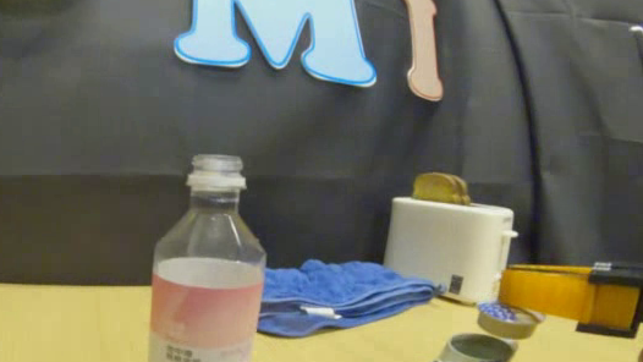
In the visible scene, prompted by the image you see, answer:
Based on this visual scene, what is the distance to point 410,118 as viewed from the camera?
2.728 ft

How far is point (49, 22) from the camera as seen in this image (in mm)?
431

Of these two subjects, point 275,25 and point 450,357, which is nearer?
point 450,357

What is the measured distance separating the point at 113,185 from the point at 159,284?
14.86 inches

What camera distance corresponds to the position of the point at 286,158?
2.142 feet

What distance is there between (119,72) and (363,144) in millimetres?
458

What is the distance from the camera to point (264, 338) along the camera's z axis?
419 millimetres

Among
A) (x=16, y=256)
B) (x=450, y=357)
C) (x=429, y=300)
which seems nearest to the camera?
(x=450, y=357)

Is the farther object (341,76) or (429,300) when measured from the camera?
(341,76)

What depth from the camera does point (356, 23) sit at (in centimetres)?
75.5

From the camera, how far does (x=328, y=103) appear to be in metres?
0.703

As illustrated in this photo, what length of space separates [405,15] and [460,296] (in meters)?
0.675

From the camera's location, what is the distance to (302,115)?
67.1 centimetres

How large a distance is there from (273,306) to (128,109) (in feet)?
1.210

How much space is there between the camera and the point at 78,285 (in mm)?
467

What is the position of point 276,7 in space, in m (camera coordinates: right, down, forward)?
(-0.049, -0.350, 0.649)

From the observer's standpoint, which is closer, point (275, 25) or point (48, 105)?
point (48, 105)

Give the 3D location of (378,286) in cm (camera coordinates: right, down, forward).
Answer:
(9.5, 17.1, 57.1)

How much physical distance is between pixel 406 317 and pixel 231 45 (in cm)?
54.3

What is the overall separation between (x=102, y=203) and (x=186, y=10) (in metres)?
0.378

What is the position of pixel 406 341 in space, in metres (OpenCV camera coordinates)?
(0.127, 0.217, 0.458)

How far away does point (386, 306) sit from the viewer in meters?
0.555

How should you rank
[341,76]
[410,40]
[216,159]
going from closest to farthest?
[216,159], [341,76], [410,40]
